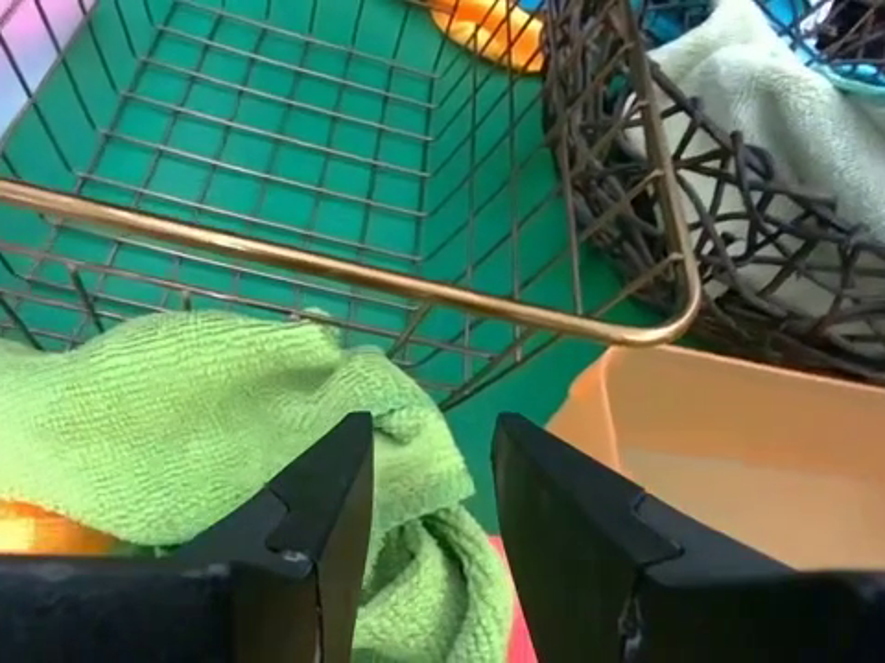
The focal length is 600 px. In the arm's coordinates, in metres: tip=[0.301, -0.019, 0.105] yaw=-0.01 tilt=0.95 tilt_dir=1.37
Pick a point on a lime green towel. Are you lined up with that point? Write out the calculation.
Lime green towel: pixel (415, 452)
Where the gripper would land if lowered vertically: (398, 462)
Offset right in the picture ≈ 0.003 m
Offset up in the picture ≈ 0.002 m
Picture right, in the arm's axes = (cos(yaw), sin(yaw)) = (cos(-0.01), sin(-0.01)) = (1.000, -0.010)
Picture up, in the arm's axes = (-sin(yaw), cos(yaw)) = (0.010, 1.000)
Move = offset right * picture right + offset up * picture up = 0.003 * (1.000, -0.010) + 0.002 * (0.010, 1.000) = (0.003, 0.002) m
New position = tip + move = (0.301, -0.019) + (0.003, 0.002) = (0.304, -0.017) m
Distance to move = sqrt(0.003^2 + 0.002^2) = 0.004 m
Lined up (within 0.02 m)? 0.004 < 0.02, so yes
